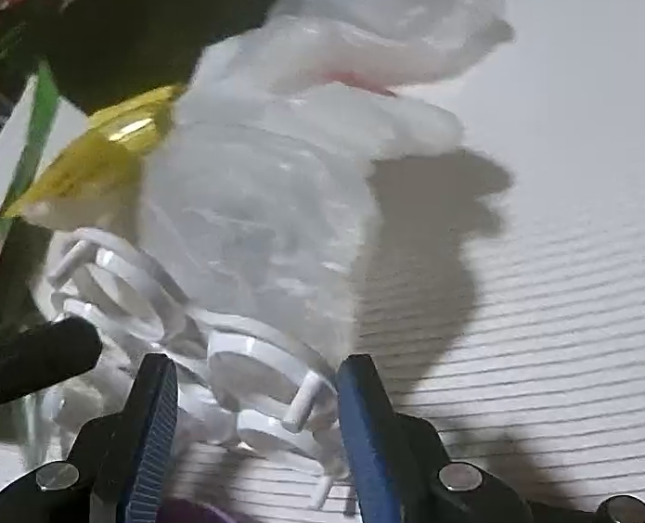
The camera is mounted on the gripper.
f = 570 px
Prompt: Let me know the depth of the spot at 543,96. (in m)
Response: 0.226 m

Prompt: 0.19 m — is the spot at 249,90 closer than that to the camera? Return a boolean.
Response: false

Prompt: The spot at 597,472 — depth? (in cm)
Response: 15.0 cm

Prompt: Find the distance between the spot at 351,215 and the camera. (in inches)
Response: 6.9 in

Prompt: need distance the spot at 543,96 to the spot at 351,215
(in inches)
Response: 4.5 in

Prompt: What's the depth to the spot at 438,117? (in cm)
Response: 19.2 cm

